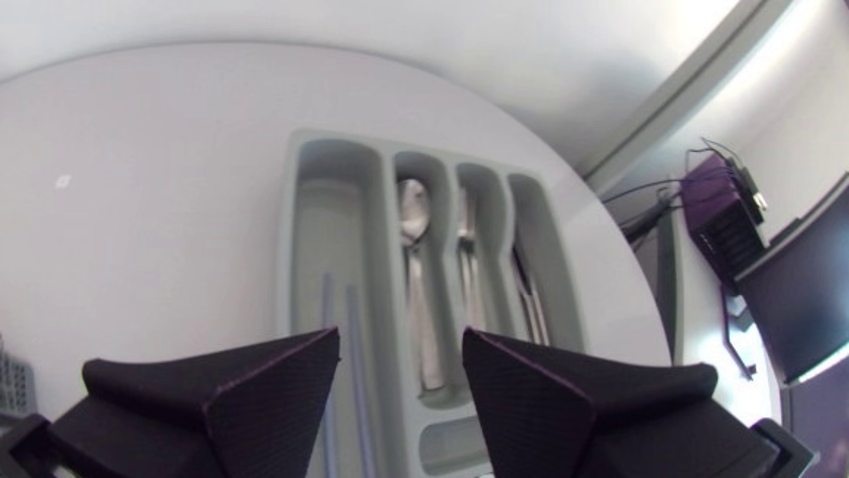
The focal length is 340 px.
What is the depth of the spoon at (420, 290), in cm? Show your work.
Actual span: about 19.7 cm
Edges: (411, 177), (428, 390)
Span in pixels = sqrt((428 - 411)^2 + (390 - 177)^2) = 214 px
Distance from the camera = focal length * actual span / span in pixels = 340 * 19.7 / 214 = 31.3 cm
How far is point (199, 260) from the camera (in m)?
0.244
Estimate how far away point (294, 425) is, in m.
0.082
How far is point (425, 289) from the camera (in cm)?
30.2
